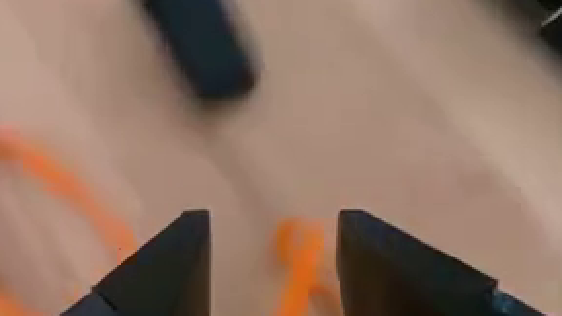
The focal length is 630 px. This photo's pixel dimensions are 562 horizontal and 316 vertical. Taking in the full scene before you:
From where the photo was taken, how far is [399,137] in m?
0.19

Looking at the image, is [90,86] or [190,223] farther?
[90,86]

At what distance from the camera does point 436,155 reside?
0.19 metres

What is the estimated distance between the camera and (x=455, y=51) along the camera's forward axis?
0.21 m

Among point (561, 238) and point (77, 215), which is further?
point (561, 238)

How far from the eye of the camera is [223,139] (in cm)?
17.9

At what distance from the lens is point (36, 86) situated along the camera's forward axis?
0.17 metres

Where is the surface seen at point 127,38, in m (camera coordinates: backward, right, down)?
(-0.185, -0.046, -0.036)

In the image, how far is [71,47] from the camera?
180mm

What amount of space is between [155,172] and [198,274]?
91 mm

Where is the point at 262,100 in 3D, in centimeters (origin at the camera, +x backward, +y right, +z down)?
(-18.6, -0.6, -1.7)

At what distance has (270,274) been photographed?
16.8 cm

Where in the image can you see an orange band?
(12, 229)

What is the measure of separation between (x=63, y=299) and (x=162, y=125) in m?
0.05

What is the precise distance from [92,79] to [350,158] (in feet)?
0.26

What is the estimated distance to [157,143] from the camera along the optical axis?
174mm

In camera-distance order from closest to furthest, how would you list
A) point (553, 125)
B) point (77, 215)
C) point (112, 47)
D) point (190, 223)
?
1. point (190, 223)
2. point (77, 215)
3. point (112, 47)
4. point (553, 125)

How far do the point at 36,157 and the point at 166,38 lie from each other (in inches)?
1.89
